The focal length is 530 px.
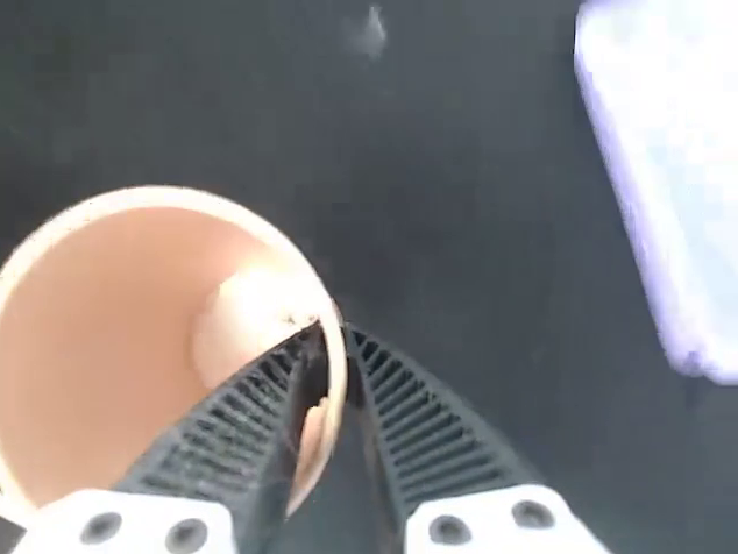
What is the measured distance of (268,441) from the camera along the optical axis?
0.310 feet

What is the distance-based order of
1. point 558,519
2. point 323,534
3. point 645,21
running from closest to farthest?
point 558,519, point 323,534, point 645,21

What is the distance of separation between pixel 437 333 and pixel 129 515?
0.216 metres

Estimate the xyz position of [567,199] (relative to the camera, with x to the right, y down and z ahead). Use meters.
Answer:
(0.112, -0.044, 0.300)

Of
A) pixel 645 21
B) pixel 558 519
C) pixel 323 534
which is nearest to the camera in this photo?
pixel 558 519

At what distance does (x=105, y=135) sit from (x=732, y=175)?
34.2cm

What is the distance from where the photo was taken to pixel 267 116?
0.894ft

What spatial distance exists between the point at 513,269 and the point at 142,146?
202mm

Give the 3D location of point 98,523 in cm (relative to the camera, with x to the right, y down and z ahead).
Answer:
(-3.9, 3.5, 7.5)

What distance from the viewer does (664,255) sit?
0.972 feet

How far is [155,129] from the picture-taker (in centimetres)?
26.0

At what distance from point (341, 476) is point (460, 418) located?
0.181m

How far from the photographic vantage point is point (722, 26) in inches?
12.42

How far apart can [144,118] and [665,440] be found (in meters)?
0.324

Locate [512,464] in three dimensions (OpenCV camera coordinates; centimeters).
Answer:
(2.4, 3.1, 8.9)

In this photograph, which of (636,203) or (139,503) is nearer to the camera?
(139,503)

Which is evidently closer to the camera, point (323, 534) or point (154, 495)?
point (154, 495)

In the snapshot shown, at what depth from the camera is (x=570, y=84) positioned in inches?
12.04

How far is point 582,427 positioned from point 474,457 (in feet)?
0.743

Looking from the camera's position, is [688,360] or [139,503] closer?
[139,503]

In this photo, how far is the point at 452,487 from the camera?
8.7 cm

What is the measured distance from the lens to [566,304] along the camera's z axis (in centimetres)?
29.4

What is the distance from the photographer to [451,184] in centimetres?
28.9
